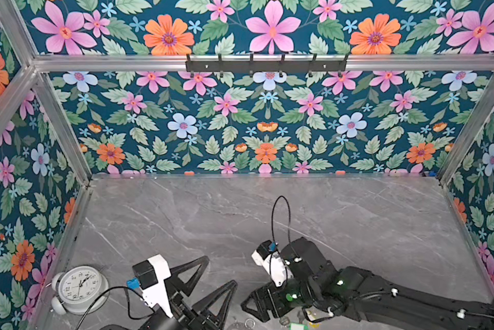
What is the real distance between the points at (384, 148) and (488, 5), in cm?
44.3
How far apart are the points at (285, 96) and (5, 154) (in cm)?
72.1
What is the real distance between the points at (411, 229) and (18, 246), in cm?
106.3
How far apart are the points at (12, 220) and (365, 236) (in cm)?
93.2
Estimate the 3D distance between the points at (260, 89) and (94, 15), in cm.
43.8
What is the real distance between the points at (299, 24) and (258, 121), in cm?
30.0
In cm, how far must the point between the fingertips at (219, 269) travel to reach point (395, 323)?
28.7
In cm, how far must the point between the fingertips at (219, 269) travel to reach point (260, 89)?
59.3
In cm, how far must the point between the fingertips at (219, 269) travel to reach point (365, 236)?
59.7
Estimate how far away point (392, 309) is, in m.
0.554
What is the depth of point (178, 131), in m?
1.138
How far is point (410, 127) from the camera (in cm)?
113.3
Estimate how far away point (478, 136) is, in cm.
110.5
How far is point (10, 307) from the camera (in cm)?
90.8
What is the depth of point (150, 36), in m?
0.905
